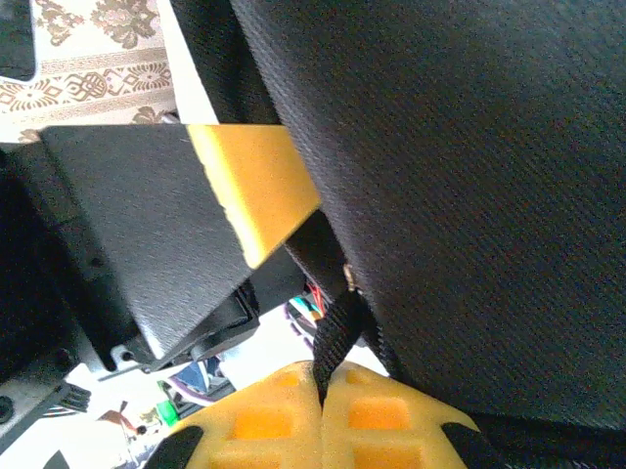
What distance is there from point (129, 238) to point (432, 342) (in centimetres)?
7.1

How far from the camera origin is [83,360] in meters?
0.10

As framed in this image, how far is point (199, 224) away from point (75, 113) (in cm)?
48.8

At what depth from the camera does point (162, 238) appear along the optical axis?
86mm

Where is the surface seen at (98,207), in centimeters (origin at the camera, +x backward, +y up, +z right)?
(-8.5, 0.6, -4.9)

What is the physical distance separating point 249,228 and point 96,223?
0.113 feet

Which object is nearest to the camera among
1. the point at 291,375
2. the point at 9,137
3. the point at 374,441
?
the point at 374,441

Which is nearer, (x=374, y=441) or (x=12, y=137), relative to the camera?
(x=374, y=441)

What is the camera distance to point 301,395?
72 millimetres

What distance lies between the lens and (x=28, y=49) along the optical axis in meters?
0.12

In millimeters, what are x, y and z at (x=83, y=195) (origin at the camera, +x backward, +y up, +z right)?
(-84, 9, -52)

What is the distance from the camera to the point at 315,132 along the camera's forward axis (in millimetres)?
76

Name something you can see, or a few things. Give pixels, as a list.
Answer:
- bag [469, 176]

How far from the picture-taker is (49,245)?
0.09m

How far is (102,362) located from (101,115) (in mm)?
481

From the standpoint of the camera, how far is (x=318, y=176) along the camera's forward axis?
7.9 cm

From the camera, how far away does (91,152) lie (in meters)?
0.08

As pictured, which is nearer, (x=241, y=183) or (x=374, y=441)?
(x=374, y=441)
